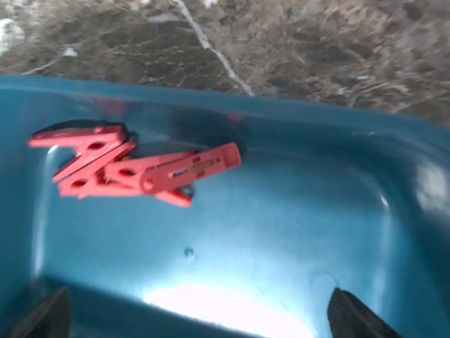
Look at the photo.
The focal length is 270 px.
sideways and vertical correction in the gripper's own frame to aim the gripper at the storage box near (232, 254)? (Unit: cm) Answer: 2.0 centimetres right, then 3.7 centimetres down
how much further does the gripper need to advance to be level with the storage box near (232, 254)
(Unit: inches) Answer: 2.1 inches
